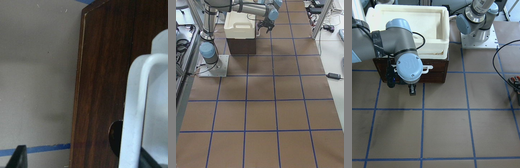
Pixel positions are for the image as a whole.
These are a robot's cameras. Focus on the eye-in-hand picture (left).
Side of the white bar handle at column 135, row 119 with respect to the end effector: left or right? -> Right.
